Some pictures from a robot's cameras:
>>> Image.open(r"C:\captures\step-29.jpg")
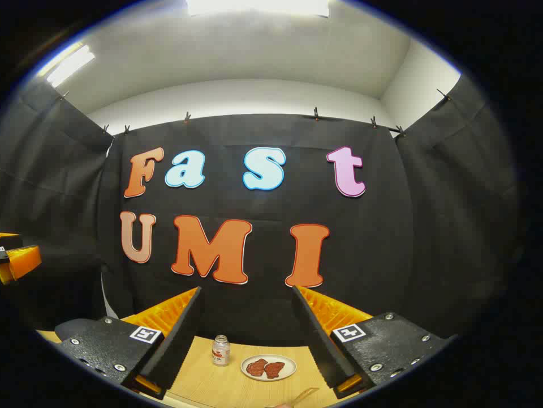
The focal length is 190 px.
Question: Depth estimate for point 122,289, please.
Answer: 0.630 metres.

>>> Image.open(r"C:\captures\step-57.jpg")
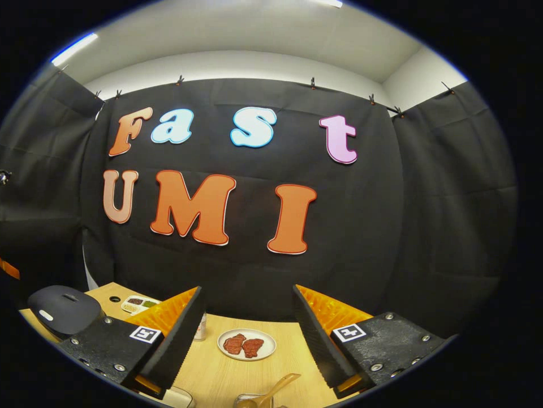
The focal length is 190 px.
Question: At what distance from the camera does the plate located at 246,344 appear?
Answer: 0.434 metres.

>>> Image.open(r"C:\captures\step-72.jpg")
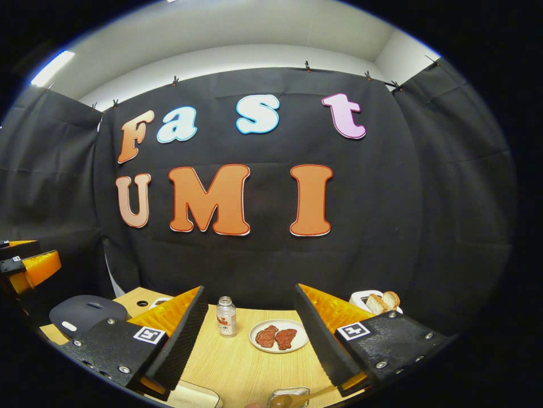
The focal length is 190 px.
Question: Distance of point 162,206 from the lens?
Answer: 0.697 metres.

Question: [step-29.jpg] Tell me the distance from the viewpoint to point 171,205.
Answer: 0.745 metres.

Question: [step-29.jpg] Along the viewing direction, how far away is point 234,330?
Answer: 0.612 metres.

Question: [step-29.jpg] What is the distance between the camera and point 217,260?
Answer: 0.694 metres.

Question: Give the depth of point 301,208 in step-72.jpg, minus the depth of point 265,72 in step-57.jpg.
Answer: -0.161 metres.

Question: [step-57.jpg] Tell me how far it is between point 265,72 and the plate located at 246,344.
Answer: 1.518 metres.

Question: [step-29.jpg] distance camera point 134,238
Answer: 0.710 metres.

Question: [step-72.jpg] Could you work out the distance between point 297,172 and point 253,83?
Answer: 0.541 metres.

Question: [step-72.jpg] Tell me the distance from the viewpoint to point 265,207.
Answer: 0.683 metres.

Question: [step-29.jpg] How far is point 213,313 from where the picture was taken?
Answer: 0.636 metres.

